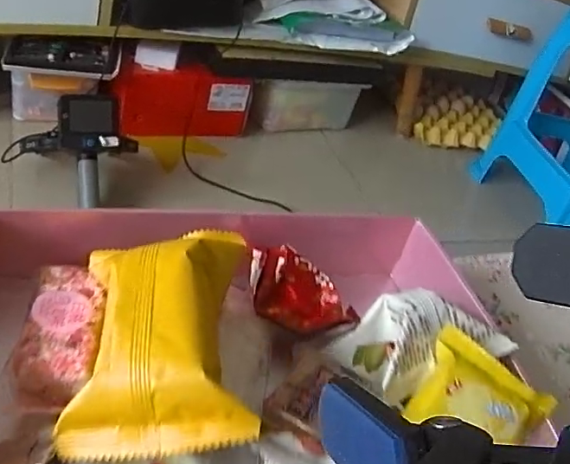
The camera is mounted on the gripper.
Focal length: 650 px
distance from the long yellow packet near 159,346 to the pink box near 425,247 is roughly 19.8cm
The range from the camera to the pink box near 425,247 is 37.0cm.
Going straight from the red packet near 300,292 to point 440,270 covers 9.0cm.
